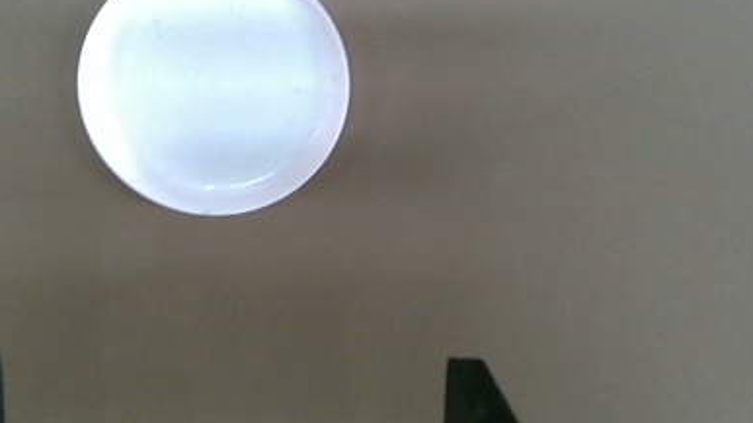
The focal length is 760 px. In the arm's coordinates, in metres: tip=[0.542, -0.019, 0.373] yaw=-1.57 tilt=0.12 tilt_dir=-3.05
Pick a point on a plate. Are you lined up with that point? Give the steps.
Plate: pixel (213, 73)
Where the gripper would land: (254, 60)
Error right in the picture ≈ -0.029 m
Error up in the picture ≈ -0.009 m
Picture right, in the arm's axes = (cos(yaw), sin(yaw)) = (cos(-1.57), sin(-1.57)) = (0.001, -1.000)
Picture up, in the arm's axes = (-sin(yaw), cos(yaw)) = (1.000, 0.001)
Move = error right · picture right + error up · picture up = -0.029 · (0.001, -1.000) + (-0.009) · (1.000, 0.001) = (-0.009, 0.029) m
Target = tip + move = (0.542, -0.019) + (-0.009, 0.029) = (0.533, 0.010) m
Distance to move = √((-0.009)² + 0.029²) = 0.030 m
Lined up (within 0.02 m)? 0.030 ≥ 0.02, so no
